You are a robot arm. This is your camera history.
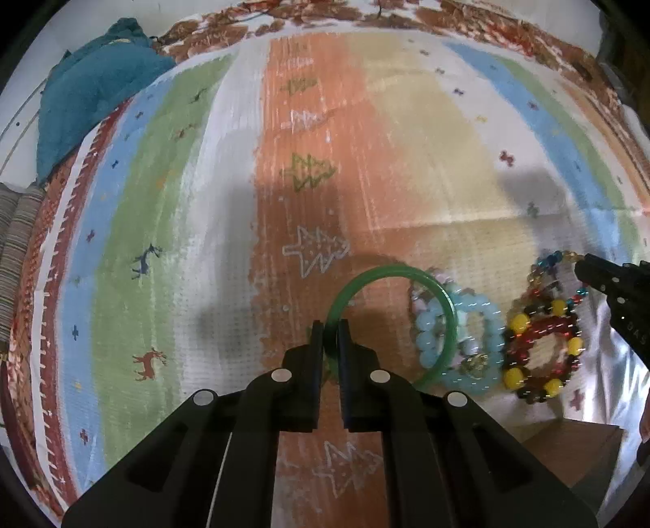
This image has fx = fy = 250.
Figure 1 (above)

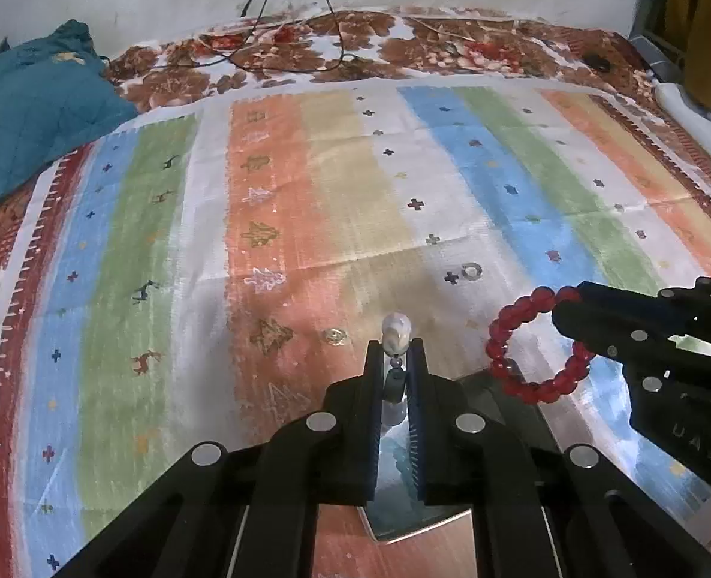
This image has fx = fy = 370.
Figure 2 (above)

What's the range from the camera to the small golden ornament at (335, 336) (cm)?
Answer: I'd estimate 34.1 cm.
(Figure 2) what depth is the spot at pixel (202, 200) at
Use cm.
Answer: It's about 44.5 cm away.
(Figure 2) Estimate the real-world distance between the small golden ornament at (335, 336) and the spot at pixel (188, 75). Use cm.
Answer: The distance is about 70.0 cm.
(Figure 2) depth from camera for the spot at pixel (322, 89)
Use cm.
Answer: About 62.2 cm.
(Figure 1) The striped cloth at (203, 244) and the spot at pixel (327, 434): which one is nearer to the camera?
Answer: I'd say the spot at pixel (327, 434).
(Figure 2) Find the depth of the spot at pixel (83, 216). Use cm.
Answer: Looks like 43.8 cm.
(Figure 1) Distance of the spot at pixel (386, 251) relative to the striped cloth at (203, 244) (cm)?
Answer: I get 12.9 cm.
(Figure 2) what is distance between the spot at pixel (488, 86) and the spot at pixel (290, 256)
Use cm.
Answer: Looks like 60.0 cm.
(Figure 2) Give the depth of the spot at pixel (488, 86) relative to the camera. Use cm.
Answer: Maybe 67.0 cm.
